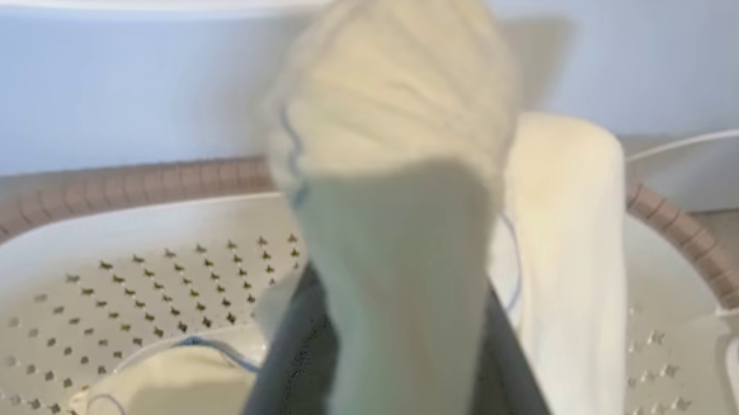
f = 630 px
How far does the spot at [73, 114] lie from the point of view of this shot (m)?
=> The camera is 0.192 m from the spot at [73, 114].
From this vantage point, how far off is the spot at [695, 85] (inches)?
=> Roughly 8.4 in from the viewpoint.
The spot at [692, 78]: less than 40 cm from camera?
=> yes
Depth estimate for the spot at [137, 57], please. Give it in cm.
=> The camera is 16.7 cm from the spot at [137, 57].
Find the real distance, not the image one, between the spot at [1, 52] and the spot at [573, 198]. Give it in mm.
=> approx 144 mm
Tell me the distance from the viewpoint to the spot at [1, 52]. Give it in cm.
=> Its depth is about 15.7 cm.
